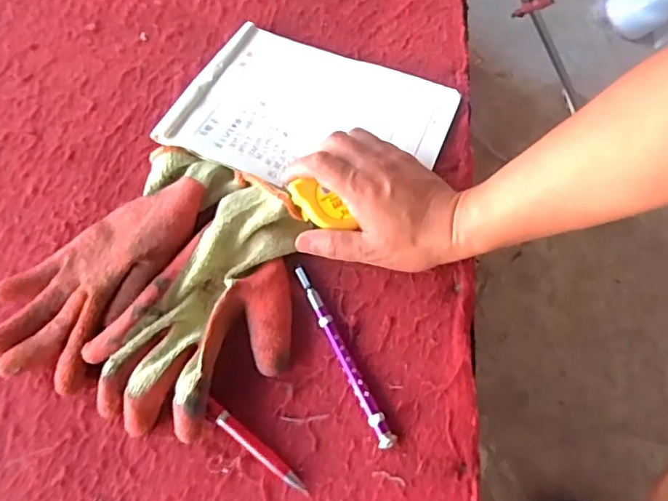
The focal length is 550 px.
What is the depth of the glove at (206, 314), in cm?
45.7
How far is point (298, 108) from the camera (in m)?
0.551
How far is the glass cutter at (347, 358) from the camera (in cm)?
45.4
